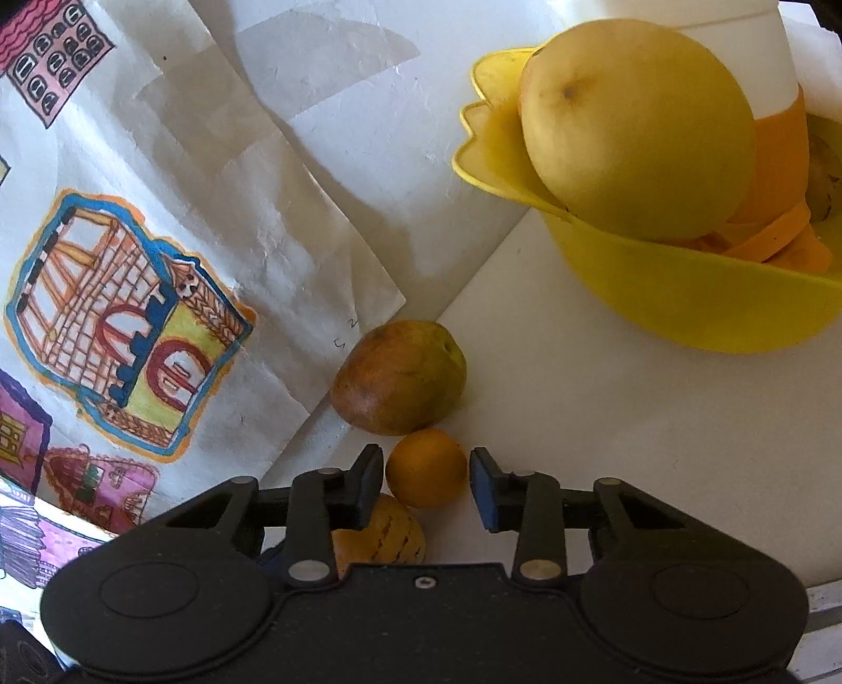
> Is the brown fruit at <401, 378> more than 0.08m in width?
no
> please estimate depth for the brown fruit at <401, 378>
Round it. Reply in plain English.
0.16m or so.
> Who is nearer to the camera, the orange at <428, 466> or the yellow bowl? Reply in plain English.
It looks like the yellow bowl is nearer.
